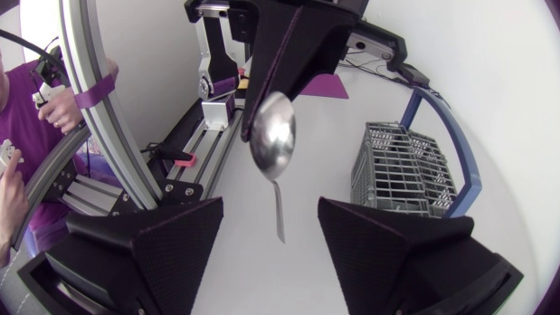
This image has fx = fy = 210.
Question: How far does the camera sit from pixel (258,80)? I need it in cm.
Answer: 9.0cm

Question: Find the distance between pixel (260,175) and the camera. I need it in cm.
Answer: 39.8cm

Question: Tell me the distance from the viewpoint to pixel (345,119). I need it in cm.
Answer: 55.6cm

Question: Give me the difference in range between pixel (357,97) and pixel (323,23), the first being farther. I need it in cm.
Answer: 58.7cm

Question: Let me know the depth of pixel (391,258). I need it in cm.
Answer: 5.0cm

Question: If I drew a straight line from pixel (408,70) to pixel (258,80), how long would it be? I need it in cm.
Answer: 111.9cm

Question: Looking at this photo, what's the depth of pixel (408,70)? I need it in cm.
Answer: 86.2cm

Question: What's the length of the vector from pixel (391,258) to pixel (345,119)? I need it in cm.
Answer: 54.5cm

